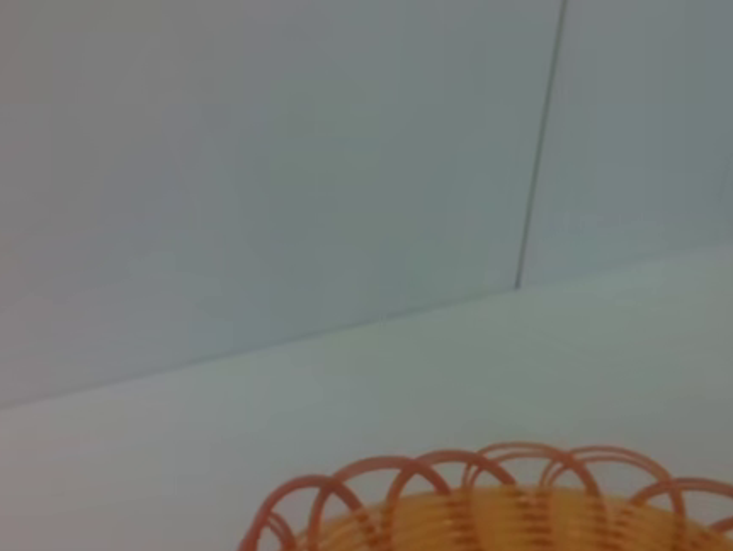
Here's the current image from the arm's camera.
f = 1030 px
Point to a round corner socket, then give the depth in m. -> There isn't a round corner socket in this view.
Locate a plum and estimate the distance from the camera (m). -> This image doesn't seem to have a plum in it.
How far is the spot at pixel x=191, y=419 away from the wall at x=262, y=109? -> Approximately 0.148 m
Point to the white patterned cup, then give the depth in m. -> I can't spot any white patterned cup.
